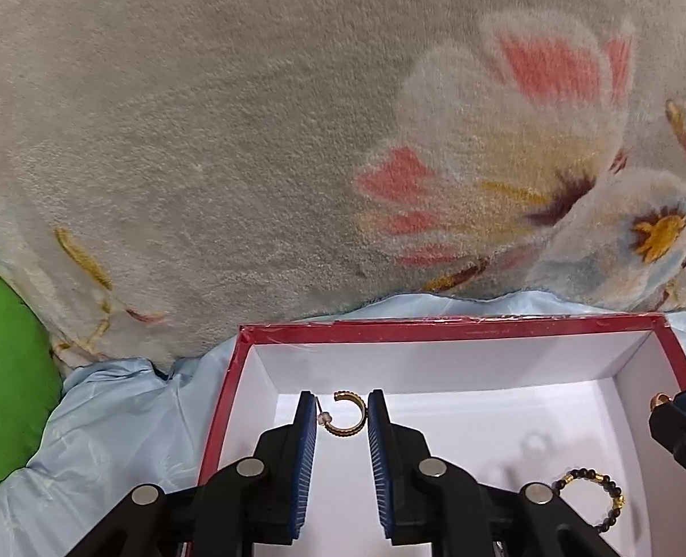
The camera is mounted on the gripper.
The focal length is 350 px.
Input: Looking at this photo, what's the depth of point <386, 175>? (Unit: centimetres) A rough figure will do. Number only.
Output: 19
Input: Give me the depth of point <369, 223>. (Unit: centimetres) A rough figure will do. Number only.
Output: 22
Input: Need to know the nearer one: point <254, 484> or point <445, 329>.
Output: point <254, 484>
